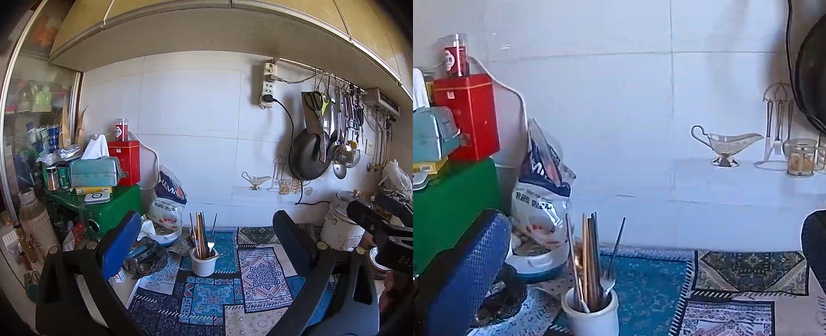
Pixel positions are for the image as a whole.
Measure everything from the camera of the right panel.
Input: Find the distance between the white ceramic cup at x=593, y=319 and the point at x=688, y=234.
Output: ~29.0 centimeters
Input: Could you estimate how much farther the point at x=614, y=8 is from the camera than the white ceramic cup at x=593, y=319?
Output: ~8.1 centimeters
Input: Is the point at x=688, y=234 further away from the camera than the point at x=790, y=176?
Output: yes
